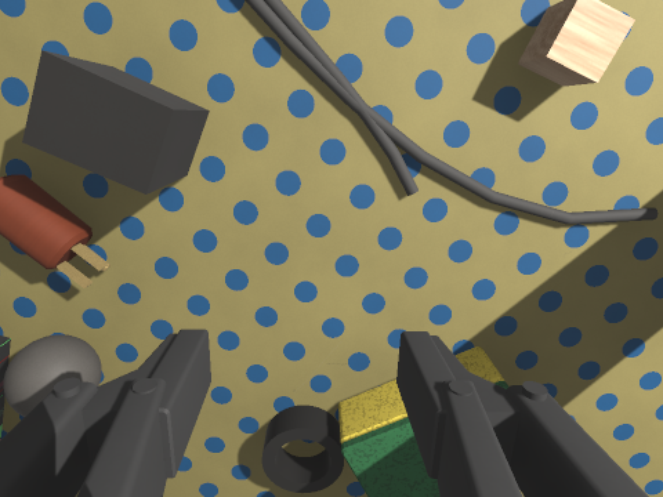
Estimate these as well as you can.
Estimate how far from the lens the ball near (49, 369) is. In cm, please. No need to be exact. 19 centimetres.
What's the camera's distance to the block near (112, 123)? In cm, please. No need to be exact. 14 centimetres.
How much extra distance from the camera does pixel (522, 86) have compared with the cube near (576, 42)? In cm, please. No need to be exact. 3 centimetres.
How far from the camera would you say the plug near (37, 225) is? In cm, please. No need to be exact. 18 centimetres.
I need to know: is pixel (174, 151) nearer the camera than pixel (415, 80) is? Yes.
